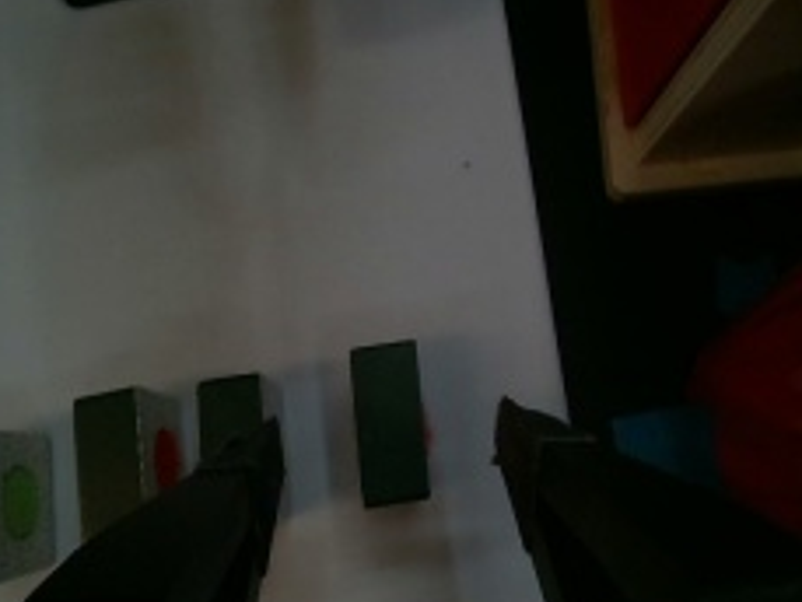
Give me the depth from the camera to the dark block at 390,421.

17 cm

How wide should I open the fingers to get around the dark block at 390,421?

2 cm

